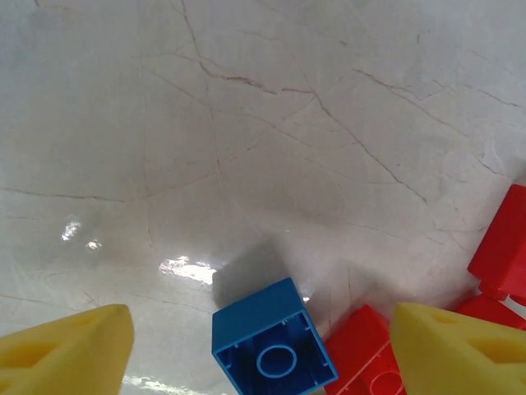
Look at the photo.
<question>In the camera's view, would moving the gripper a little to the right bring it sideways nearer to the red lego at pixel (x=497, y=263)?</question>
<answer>yes</answer>
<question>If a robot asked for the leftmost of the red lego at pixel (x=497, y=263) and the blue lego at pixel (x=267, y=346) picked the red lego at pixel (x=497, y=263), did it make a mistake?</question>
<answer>yes</answer>
